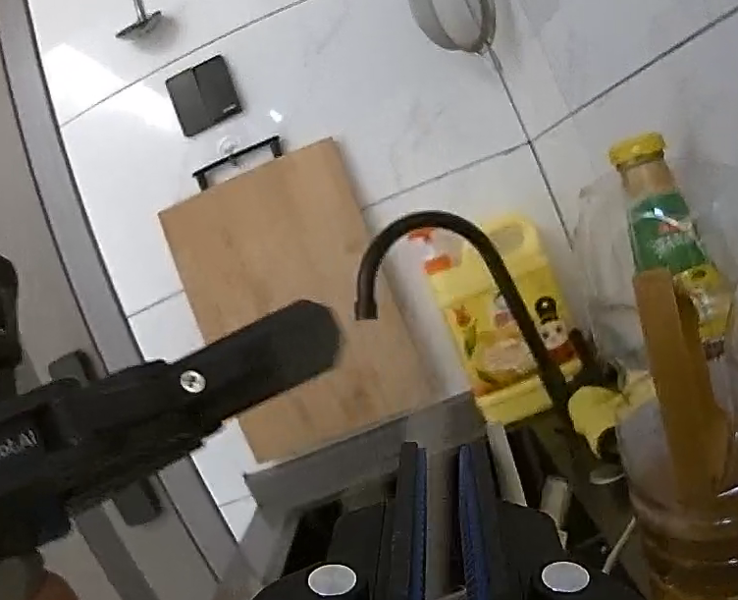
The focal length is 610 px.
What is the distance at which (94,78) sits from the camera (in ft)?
2.53

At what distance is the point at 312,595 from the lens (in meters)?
0.07

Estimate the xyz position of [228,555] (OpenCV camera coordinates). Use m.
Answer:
(-0.220, 0.384, 0.846)

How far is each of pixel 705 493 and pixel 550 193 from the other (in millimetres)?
587

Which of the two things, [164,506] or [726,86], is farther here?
[164,506]

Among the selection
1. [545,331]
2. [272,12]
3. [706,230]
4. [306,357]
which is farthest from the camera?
[272,12]

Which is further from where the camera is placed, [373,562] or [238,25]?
[238,25]

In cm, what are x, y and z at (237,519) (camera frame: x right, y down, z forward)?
(-19.6, 31.8, 83.0)

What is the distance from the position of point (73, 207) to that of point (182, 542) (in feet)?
1.73

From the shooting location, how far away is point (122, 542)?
2.830 feet

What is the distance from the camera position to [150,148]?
2.549 ft

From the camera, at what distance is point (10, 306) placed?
0.21 meters

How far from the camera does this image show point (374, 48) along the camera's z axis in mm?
747

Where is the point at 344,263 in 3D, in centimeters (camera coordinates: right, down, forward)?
(-3.0, -4.5, 75.6)

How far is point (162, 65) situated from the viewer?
2.504 feet

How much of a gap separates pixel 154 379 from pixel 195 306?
25.92 inches

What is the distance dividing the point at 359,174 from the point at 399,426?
329 millimetres

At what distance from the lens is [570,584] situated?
0.07 m

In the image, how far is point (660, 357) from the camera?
22.0cm

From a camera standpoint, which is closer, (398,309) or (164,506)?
(398,309)

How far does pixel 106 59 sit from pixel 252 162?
28.5cm

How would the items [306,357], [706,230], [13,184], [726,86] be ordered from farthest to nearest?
[13,184] > [706,230] > [726,86] > [306,357]

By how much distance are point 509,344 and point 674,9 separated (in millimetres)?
466
